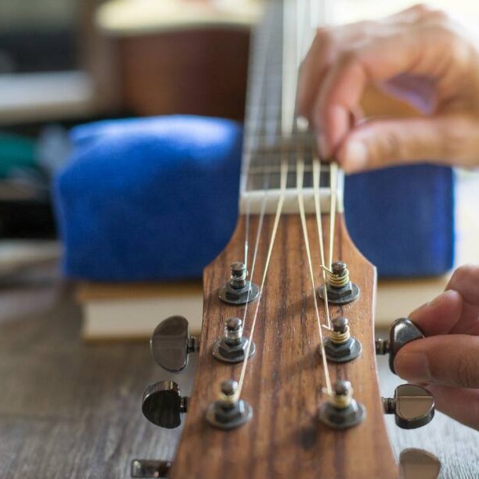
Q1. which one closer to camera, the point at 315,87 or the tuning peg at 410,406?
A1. the tuning peg at 410,406

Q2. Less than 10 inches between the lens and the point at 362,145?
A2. nope

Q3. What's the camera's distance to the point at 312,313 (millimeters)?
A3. 540 millimeters

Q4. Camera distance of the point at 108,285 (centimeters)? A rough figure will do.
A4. 74 centimeters

